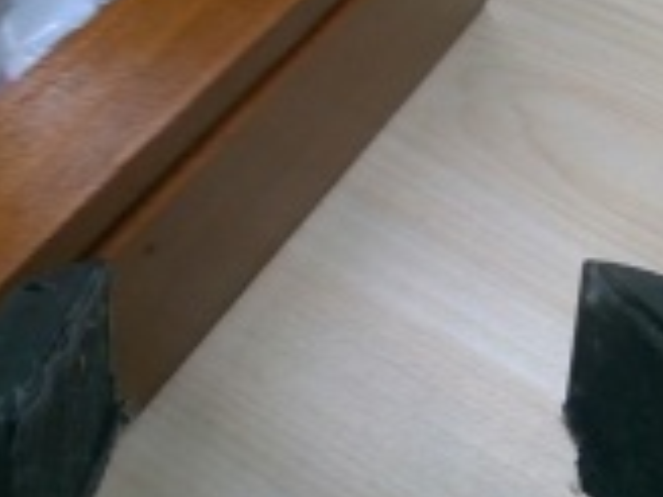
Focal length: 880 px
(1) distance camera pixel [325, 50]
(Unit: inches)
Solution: 5.9in
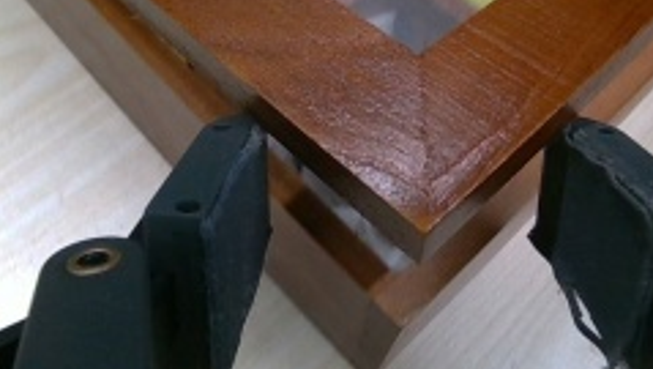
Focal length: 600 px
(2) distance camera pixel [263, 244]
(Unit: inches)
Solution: 3.8in
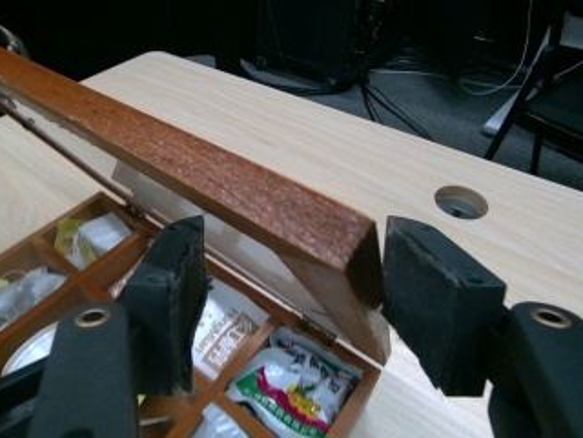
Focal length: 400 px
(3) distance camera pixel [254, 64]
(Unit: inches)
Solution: 72.0in
